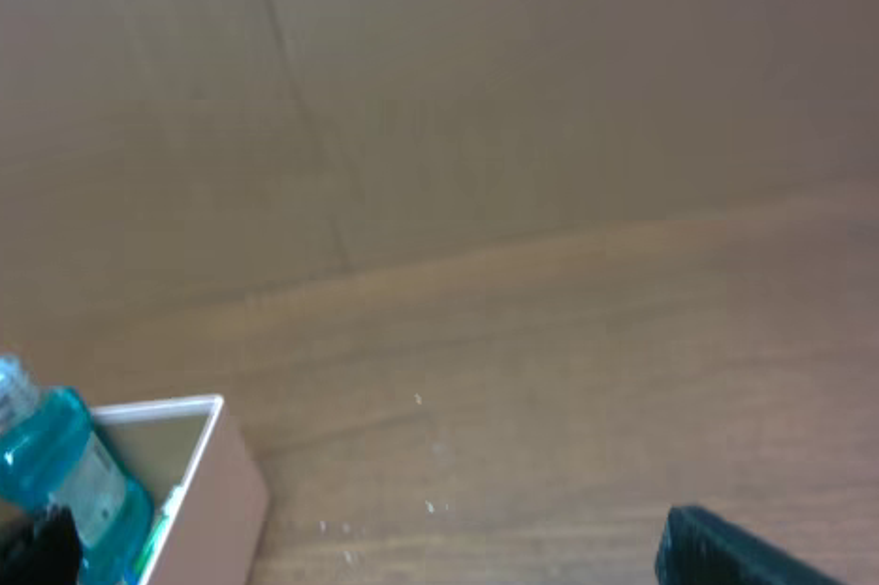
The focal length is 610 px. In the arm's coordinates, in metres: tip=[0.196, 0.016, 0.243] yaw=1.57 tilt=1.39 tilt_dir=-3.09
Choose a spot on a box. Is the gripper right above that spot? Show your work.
Box: at (174, 437)
Spot straight below the gripper: below the picture
Gap right in the picture ≈ -0.186 m
Gap up in the picture ≈ 0.244 m
Picture right, in the arm's axes = (cos(yaw), sin(yaw)) = (cos(1.57), sin(1.57)) = (0.001, 1.000)
Picture up, in the arm's axes = (-sin(yaw), cos(yaw)) = (-1.000, 0.001)
Move = gap right × picture right + gap up × picture up = -0.186 × (0.001, 1.000) + 0.244 × (-1.000, 0.001) = (-0.244, -0.186) m
New position = tip + move = (0.196, 0.016) + (-0.244, -0.186) = (-0.048, -0.170) m
Length of the move = √((-0.244)² + (-0.186)²) = 0.307 m
Lined up (within 0.02 m)? 0.307 ≥ 0.02, so no
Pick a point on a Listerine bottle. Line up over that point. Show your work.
Listerine bottle: at (49, 465)
Spot straight below the gripper: below the picture
Gap right in the picture ≈ -0.237 m
Gap up in the picture ≈ 0.194 m
Picture right, in the arm's axes = (cos(yaw), sin(yaw)) = (cos(1.57), sin(1.57)) = (0.001, 1.000)
Picture up, in the arm's axes = (-sin(yaw), cos(yaw)) = (-1.000, 0.001)
Move = gap right × picture right + gap up × picture up = -0.237 × (0.001, 1.000) + 0.194 × (-1.000, 0.001) = (-0.194, -0.237) m
New position = tip + move = (0.196, 0.016) + (-0.194, -0.237) = (0.002, -0.221) m
Length of the move = √((-0.194)² + (-0.237)²) = 0.306 m
Lined up before moving (within 0.02 m)? 0.306 ≥ 0.02, so no
